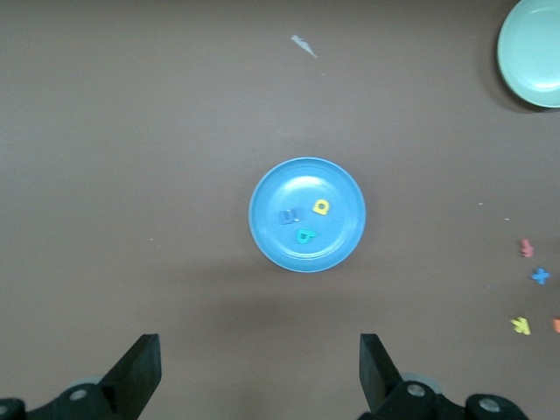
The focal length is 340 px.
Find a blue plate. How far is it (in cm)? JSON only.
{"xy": [289, 249], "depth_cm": 59.9}
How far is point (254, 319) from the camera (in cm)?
61.8
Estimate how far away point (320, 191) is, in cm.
59.4
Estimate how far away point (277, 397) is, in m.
0.631
